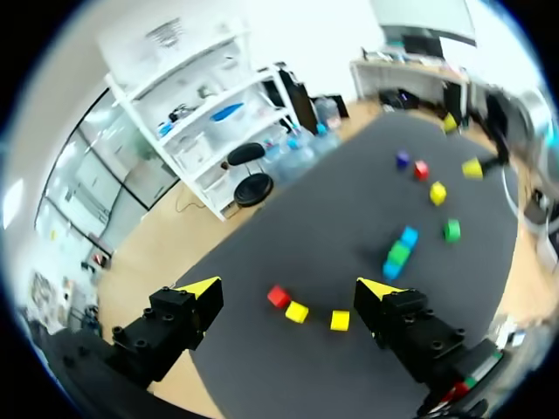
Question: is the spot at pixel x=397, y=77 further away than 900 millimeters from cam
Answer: yep

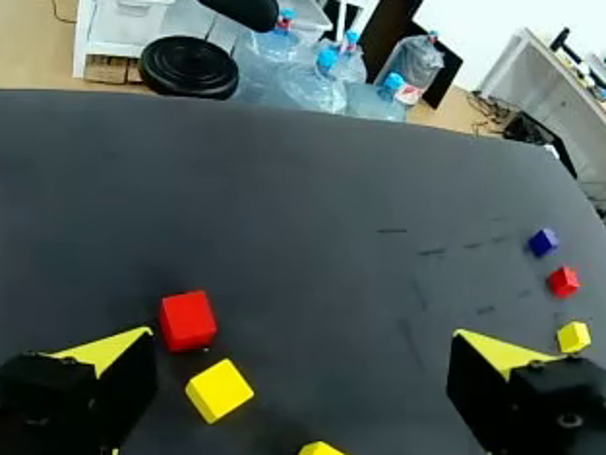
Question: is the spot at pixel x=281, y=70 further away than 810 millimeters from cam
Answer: yep

